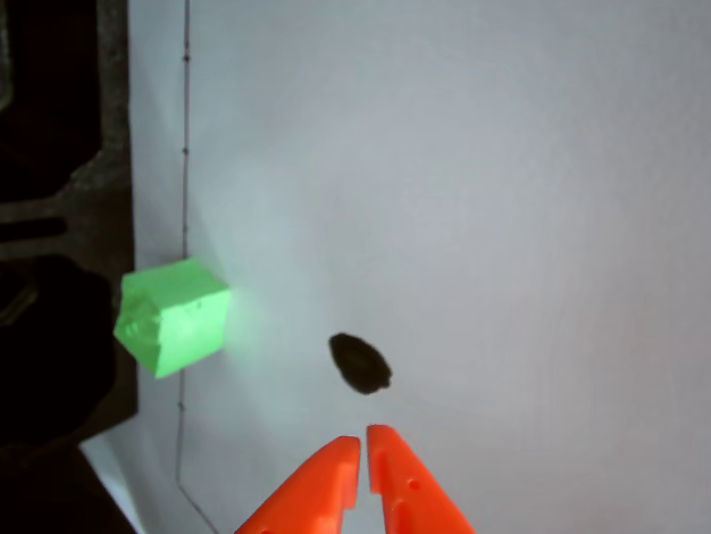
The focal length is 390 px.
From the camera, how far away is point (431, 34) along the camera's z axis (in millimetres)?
76

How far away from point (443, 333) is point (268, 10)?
0.318ft

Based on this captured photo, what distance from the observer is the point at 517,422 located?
87mm

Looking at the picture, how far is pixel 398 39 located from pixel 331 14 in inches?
0.85

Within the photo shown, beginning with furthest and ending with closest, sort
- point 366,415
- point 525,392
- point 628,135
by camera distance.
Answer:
point 366,415 > point 525,392 > point 628,135

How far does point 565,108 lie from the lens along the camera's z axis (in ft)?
0.208

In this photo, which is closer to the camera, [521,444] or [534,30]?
[534,30]

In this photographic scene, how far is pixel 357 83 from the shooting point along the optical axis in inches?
3.66

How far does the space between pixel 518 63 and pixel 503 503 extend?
9.7 centimetres

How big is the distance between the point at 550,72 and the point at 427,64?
0.024 m

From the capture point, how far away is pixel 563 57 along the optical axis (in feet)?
0.201

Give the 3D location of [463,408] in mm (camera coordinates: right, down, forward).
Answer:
(27, 35, 97)

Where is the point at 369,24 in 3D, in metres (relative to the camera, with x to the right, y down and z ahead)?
(0.003, -0.052, 0.086)

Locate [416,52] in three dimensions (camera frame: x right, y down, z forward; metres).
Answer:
(0.012, -0.043, 0.080)

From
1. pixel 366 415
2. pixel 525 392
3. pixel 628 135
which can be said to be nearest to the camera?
pixel 628 135

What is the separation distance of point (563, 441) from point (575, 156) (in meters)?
0.056

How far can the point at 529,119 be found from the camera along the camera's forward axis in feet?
0.222

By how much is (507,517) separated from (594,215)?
3.01 inches

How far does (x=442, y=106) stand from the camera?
7.9 cm

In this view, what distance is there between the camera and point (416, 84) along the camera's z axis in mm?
82

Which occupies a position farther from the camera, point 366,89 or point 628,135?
point 366,89

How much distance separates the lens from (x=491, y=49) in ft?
0.226

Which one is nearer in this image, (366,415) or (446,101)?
(446,101)
